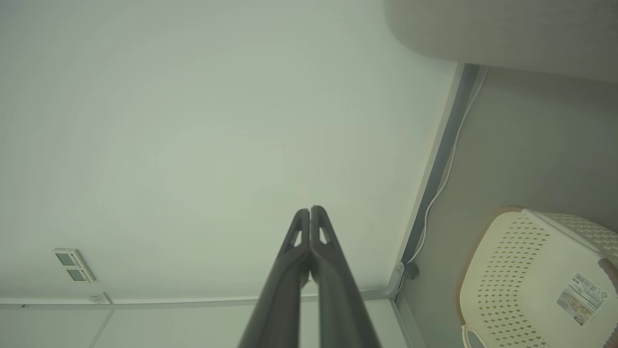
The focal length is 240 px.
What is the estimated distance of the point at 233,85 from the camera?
0.595 meters

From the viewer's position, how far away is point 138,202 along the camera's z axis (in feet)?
2.427

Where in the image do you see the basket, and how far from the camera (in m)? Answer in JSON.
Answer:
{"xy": [535, 280], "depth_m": 0.444}

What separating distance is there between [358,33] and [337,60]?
7.6cm

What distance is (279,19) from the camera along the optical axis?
21.02 inches

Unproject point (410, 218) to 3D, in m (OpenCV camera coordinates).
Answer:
(0.384, 0.147, 0.868)

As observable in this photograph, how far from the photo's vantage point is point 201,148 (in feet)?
2.197

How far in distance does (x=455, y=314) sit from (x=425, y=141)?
0.527 metres

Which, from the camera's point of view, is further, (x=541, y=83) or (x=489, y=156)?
(x=489, y=156)

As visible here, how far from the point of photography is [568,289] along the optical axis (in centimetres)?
39.0

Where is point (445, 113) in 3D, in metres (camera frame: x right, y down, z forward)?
(0.407, -0.187, 0.683)

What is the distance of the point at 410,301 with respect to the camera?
0.982m

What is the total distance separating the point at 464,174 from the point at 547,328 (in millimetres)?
383

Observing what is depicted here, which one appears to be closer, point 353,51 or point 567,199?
point 567,199

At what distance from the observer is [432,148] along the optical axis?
2.417ft

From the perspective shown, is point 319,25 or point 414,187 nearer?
point 319,25

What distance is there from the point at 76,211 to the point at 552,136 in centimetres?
124.1

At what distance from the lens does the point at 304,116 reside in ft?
2.137
